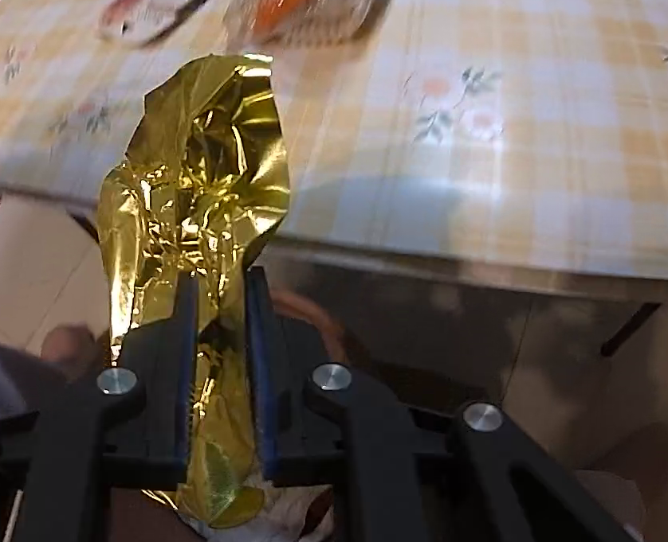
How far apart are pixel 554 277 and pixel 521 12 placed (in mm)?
197

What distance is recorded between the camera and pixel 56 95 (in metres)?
0.356

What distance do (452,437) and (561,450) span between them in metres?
0.663

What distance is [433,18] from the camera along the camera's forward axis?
312 millimetres

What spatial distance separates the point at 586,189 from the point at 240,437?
0.211m

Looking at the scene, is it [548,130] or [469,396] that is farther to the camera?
[469,396]

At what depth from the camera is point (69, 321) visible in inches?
32.63

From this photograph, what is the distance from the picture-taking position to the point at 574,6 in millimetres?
293

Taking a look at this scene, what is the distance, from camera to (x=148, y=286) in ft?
0.423

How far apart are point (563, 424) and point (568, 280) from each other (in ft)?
1.682

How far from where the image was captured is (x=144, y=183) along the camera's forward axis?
129 millimetres

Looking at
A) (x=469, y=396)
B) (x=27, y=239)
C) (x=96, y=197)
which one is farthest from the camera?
(x=27, y=239)

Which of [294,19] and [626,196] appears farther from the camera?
[294,19]

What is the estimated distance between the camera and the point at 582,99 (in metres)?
0.261

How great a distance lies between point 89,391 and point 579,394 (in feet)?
2.368

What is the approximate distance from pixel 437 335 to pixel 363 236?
0.513 meters

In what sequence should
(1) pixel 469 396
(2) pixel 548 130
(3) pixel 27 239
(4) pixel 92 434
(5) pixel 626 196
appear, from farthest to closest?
(3) pixel 27 239
(1) pixel 469 396
(2) pixel 548 130
(5) pixel 626 196
(4) pixel 92 434

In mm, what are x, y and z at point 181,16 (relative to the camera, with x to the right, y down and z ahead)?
(-128, -221, 370)

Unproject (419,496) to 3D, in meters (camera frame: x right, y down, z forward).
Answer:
(0.014, 0.032, 0.064)

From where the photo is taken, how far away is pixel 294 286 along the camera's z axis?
806 millimetres

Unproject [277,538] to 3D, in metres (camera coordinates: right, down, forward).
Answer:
(-0.036, 0.247, 0.400)

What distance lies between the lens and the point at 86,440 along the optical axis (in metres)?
0.065

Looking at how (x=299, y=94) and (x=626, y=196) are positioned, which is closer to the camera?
(x=626, y=196)
